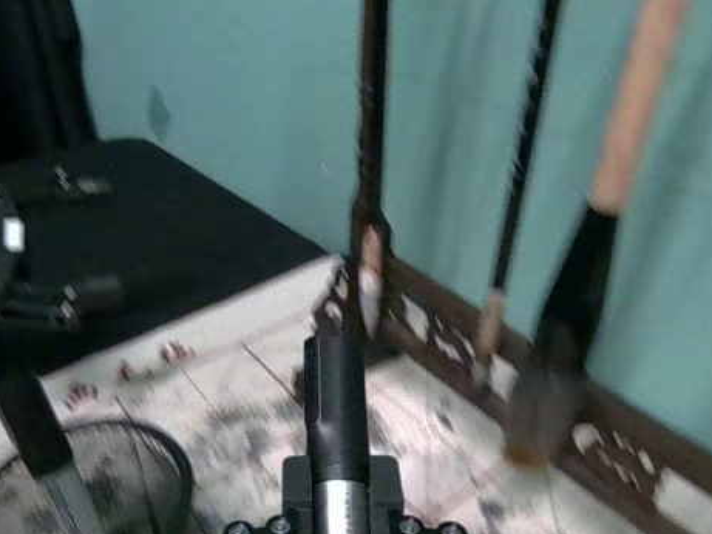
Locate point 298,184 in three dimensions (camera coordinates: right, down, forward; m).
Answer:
(-0.055, -0.079, 0.580)

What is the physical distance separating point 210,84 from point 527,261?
380 mm

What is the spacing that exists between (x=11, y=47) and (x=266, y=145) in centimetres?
45.6

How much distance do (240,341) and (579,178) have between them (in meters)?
0.24

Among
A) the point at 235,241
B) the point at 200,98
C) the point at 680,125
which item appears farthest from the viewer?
the point at 200,98

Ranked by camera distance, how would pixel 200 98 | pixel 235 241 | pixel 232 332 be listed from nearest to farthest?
pixel 232 332 → pixel 235 241 → pixel 200 98

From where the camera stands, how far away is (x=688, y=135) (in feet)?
1.04

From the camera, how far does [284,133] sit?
564 millimetres

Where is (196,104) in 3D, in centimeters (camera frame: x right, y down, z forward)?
(-17.3, -17.7, 65.3)

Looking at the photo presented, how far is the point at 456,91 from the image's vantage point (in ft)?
1.34

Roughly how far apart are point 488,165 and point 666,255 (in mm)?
123

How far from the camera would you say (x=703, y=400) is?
13.99 inches

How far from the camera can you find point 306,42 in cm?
49.3

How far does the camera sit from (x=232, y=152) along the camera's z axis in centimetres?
64.1

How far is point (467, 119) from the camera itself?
0.41 m

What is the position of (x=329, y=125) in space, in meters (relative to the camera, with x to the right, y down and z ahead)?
(-0.023, -0.120, 0.520)

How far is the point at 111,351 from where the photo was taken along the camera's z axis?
397mm

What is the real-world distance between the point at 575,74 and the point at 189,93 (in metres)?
0.44

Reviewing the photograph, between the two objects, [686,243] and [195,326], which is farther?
[195,326]

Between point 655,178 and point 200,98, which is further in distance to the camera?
point 200,98

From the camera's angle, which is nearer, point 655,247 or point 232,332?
point 655,247

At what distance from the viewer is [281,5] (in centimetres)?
49.4

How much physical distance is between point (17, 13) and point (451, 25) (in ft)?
2.12
